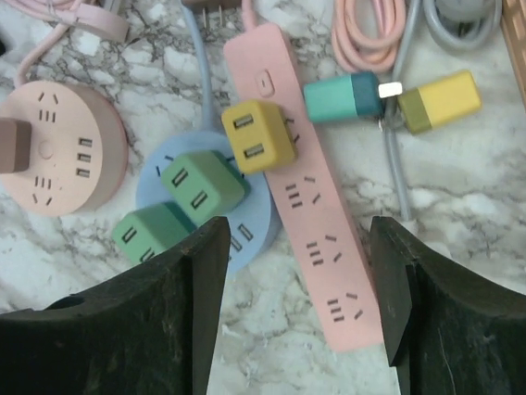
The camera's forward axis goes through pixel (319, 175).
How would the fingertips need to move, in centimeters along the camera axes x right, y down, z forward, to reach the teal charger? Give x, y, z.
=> (2.1, -6.6, 9.9)
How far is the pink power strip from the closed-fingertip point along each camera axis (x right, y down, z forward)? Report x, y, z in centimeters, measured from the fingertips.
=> (-3.5, -10.1, 12.1)
